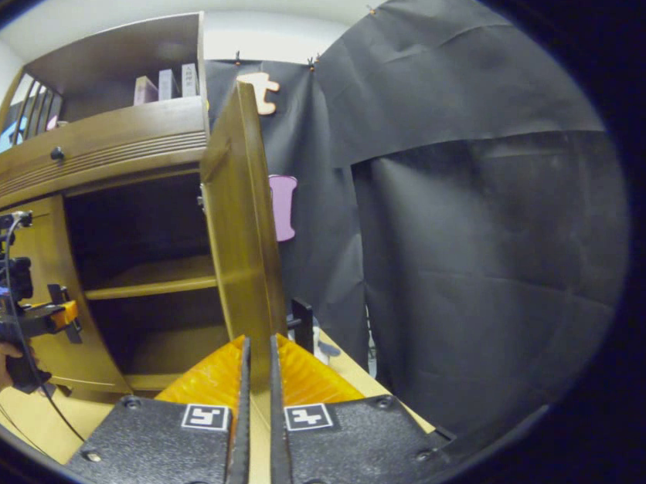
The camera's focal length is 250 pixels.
(1) Point 260,200 or point 422,302: which one is farther away from the camera?
Solution: point 422,302
(2) Give me the depth of point 256,76. In mm, please. No need to be exact.
Solution: 899
(3) Measured from the camera, is point 414,306 farther than point 317,120?
Solution: no
(4) Between point 278,85 and point 317,120, what's the distance in mm? No need to be exact.
Solution: 274
(5) Estimate the camera's range to point 278,85. In mm, please. No need to be exact.
Solution: 942
(6) What is the distance between the camera and point 374,258 in mm? No need to be exact.
Solution: 938
